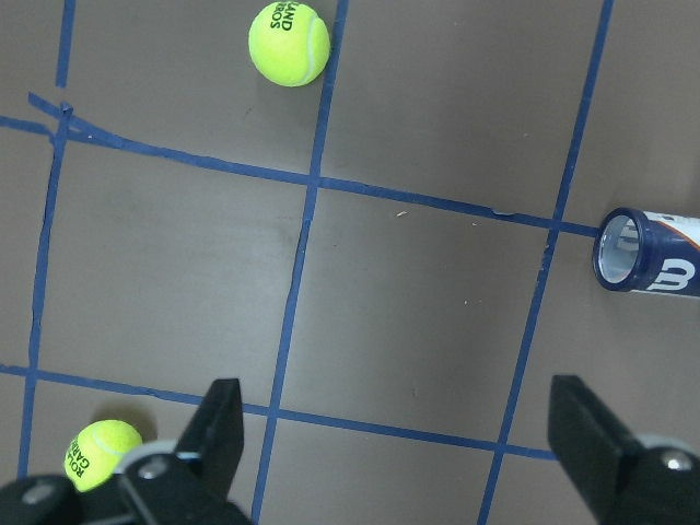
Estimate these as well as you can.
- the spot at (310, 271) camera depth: 49.8 centimetres
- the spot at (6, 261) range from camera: 48.5 centimetres
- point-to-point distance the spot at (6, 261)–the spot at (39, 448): 19.3 centimetres
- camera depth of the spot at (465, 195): 49.2 centimetres
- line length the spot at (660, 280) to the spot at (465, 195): 18.5 centimetres
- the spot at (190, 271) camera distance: 49.3 centimetres
